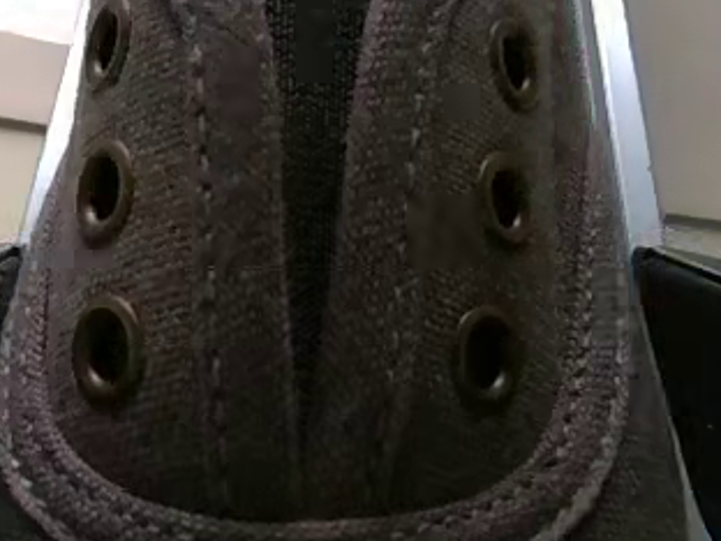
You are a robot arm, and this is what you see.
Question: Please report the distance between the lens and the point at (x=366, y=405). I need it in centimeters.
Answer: 7 centimetres.

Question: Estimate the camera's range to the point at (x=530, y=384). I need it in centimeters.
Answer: 7 centimetres.

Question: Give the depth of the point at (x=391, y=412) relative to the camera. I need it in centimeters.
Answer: 7 centimetres.

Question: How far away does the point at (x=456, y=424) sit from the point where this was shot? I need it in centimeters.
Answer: 7 centimetres.

